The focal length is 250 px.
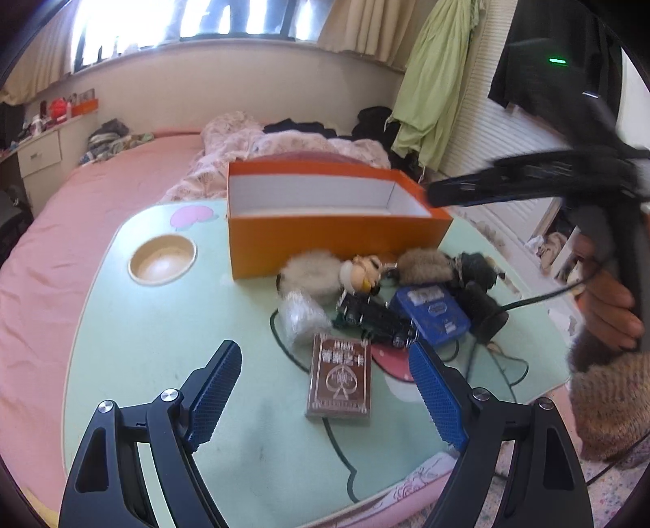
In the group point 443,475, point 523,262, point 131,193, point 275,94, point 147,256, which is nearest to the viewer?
point 443,475

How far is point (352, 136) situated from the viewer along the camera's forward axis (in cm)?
119.8

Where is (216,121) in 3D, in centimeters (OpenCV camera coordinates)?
(-50.5, -71.8, 92.1)

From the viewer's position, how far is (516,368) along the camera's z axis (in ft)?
0.652

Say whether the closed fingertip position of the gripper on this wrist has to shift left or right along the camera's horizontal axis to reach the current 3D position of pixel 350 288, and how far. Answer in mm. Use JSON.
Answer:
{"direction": "right", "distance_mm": 21}

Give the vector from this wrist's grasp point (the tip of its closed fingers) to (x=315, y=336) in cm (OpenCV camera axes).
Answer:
(-0.7, 0.5, 3.5)

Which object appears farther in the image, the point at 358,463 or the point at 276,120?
the point at 276,120

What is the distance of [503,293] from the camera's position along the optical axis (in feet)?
0.963

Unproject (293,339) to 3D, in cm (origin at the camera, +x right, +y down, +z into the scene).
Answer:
(-2.2, 4.4, 17.2)

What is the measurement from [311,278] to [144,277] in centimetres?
16.7

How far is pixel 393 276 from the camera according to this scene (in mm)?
247

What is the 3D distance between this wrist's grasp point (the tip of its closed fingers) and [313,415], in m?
0.052

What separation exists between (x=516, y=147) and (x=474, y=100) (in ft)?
1.040

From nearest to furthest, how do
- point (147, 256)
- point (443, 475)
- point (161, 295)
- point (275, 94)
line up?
1. point (443, 475)
2. point (161, 295)
3. point (147, 256)
4. point (275, 94)

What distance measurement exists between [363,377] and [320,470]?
68 millimetres

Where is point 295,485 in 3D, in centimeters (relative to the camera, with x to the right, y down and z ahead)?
(-1.8, 12.4, 11.0)

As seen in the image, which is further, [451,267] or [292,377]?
[451,267]

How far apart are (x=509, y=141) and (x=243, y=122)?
119.4cm

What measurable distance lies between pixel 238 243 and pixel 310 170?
15.7 cm

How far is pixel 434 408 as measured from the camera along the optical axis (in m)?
0.079

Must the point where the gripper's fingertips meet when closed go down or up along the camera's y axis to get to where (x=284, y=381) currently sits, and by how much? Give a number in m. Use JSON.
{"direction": "down", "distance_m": 0.038}

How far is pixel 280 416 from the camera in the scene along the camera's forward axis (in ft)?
0.469

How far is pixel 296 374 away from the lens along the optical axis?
0.552ft

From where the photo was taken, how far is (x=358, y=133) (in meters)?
1.242

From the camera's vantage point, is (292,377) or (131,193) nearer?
(292,377)

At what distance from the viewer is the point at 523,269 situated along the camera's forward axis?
2.356ft

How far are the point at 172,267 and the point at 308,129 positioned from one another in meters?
0.817
